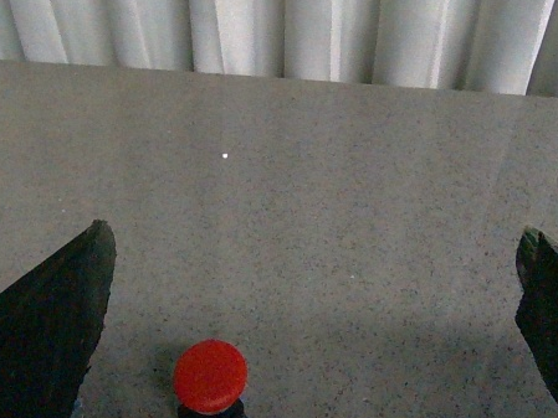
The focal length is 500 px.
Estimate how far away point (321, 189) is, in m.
0.510
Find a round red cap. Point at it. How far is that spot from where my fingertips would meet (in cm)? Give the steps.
Where the fingertips would meet: at (310, 240), depth ≈ 10.2 cm
Round red cap: at (211, 375), depth ≈ 25.3 cm
Forward = object depth − fingertip depth = 25.3 − 10.2 = 15.1 cm
Right of the fingertips ≈ -3.7 cm
Down from the fingertips ≈ 10.1 cm
Distance = √(forward² + right² + down²) = √(15.1² + (-3.7)² + 10.1²) = 18.5 cm
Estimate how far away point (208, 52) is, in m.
0.719
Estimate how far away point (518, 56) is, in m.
0.653
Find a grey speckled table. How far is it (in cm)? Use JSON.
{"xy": [342, 205], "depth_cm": 48.6}
